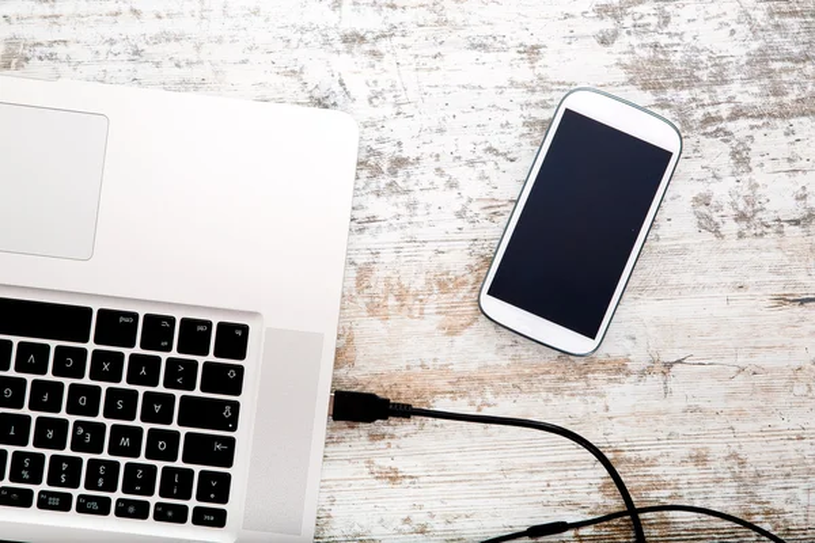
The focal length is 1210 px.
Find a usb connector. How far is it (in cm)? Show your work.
Position in the image: (364, 407)
Opposite edges: (329, 405), (412, 410)
Apparent size = √((412 - 329)² + (410 - 405)²) = 83 px
Physical size ≈ 4.3 cm
Depth = focal length × physical size / apparent size = 1210 × 4.3 / 83 = 62.7 cm
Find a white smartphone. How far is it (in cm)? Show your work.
Position in the image: (582, 221)
Opposite edges: (530, 338), (628, 102)
Apparent size = √((628 - 530)² + (338 - 102)²) = 256 px
Physical size ≈ 13.6 cm
Depth = focal length × physical size / apparent size = 1210 × 13.6 / 256 = 64.3 cm
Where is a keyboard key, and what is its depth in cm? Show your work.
Position in the image: (208, 413)
Opposite edges: (178, 410), (237, 417)
Apparent size = √((237 - 178)² + (417 - 410)²) = 59 px
Physical size ≈ 2.9 cm
Depth = focal length × physical size / apparent size = 1210 × 2.9 / 59 = 59.5 cm
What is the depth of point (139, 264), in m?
0.612
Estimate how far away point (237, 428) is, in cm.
61.1
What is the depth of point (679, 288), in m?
0.654
